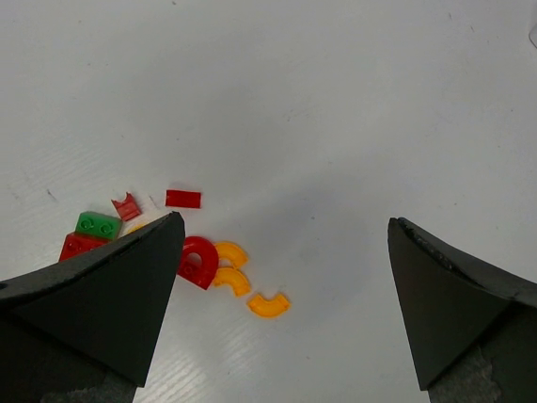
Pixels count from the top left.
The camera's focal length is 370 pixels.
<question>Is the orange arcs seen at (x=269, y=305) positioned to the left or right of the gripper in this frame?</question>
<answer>Should be left.</answer>
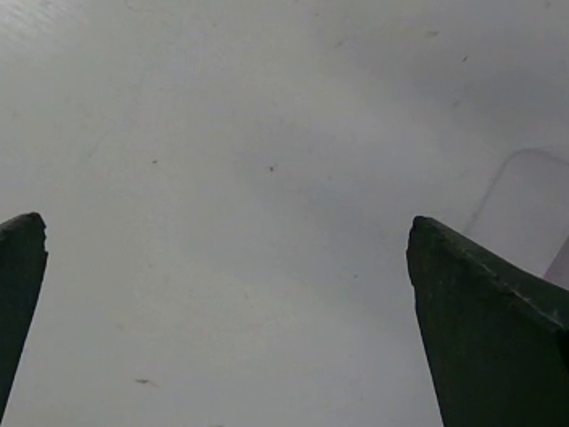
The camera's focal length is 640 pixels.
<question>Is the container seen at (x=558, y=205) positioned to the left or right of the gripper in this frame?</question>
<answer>Should be right.</answer>
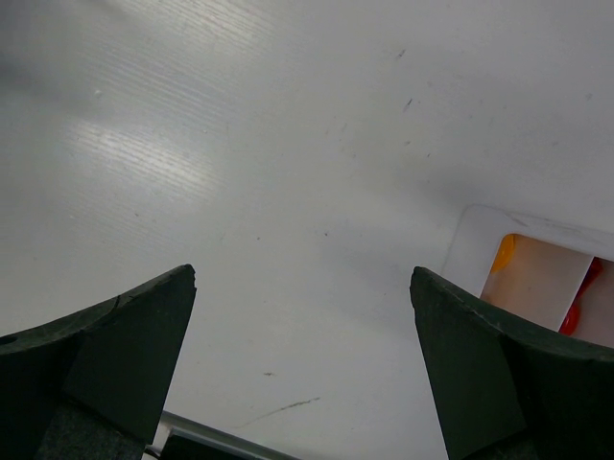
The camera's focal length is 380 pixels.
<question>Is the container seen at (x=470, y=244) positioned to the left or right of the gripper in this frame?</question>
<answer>Should be right.</answer>
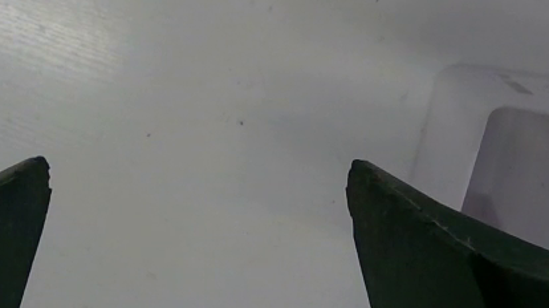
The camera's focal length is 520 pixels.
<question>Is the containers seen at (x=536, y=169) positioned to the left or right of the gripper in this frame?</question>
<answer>Should be right.</answer>
